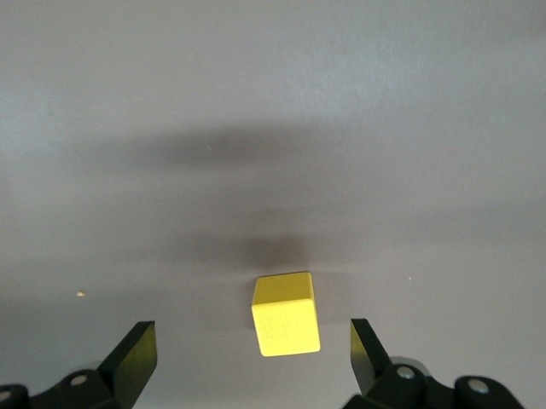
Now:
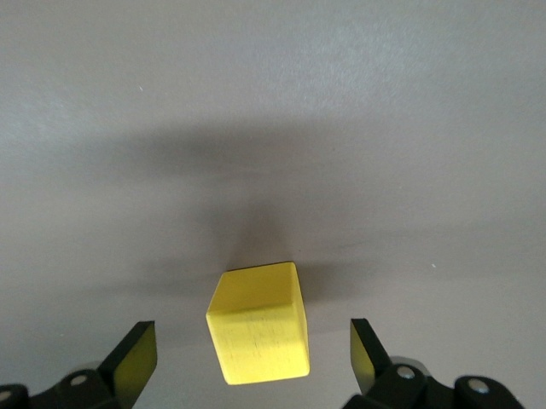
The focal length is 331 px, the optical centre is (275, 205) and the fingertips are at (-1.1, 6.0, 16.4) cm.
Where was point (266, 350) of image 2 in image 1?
[291, 332]
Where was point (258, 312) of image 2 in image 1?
[287, 306]
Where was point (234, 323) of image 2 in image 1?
[270, 313]
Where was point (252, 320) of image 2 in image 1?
[283, 311]
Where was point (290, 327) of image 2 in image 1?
[309, 316]
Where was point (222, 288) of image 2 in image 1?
[259, 287]
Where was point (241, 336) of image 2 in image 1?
[275, 322]
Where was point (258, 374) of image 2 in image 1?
[284, 349]
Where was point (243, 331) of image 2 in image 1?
[277, 319]
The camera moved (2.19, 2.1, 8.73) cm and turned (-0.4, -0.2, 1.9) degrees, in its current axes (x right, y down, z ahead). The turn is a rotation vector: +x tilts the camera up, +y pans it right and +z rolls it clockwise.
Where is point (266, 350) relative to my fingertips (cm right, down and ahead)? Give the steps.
In image 1: (291, 332)
Lens distortion: small
Corrected for the turn = (291, 332) rotated by (0.4, 0.2, -1.9) degrees = (296, 329)
Shift in x = 296 - 266 = 30 px
Pixels from centre = 296 - 275 = 21 px
Depth = (focal length * move right - pixels from centre * move ahead) / shift = (331 * 2.19 - 21 * 8.73) / 30 = (724.89 - 183.33) / 30 = 541.56 / 30 = 18.1 cm
Right of the camera = (x - centre x) * depth / focal length = (266 - 275) * 18.1 / 331 = -0.5 cm
Down from the camera = (y - centre y) * depth / focal length = (350 - 205) * 18.1 / 331 = 7.9 cm
Offset = (right, down, depth) - fingertips = (-0.5, 7.9, 18.1) - (-1.1, 6.0, 16.4) = (0.6, 1.9, 1.7) cm
Between the fingers? no
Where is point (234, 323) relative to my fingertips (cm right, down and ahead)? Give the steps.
In image 1: (270, 313)
Lens distortion: small
Corrected for the turn = (270, 313) rotated by (0.4, 0.2, -1.9) degrees = (275, 311)
Shift in x = 275 - 234 = 41 px
Pixels from centre = 275 - 275 = 0 px
Depth = (focal length * move right - pixels from centre * move ahead) / shift = (331 * 2.19 - 0 * 8.73) / 41 = (724.89 - 0) / 41 = 724.89 / 41 = 17.7 cm
Right of the camera = (x - centre x) * depth / focal length = (234 - 275) * 17.7 / 331 = -2.2 cm
Down from the camera = (y - centre y) * depth / focal length = (323 - 205) * 17.7 / 331 = 6.3 cm
Offset = (right, down, depth) - fingertips = (-2.2, 6.3, 17.7) - (-1.1, 6.0, 16.4) = (-1.1, 0.3, 1.3) cm
Between the fingers? maybe
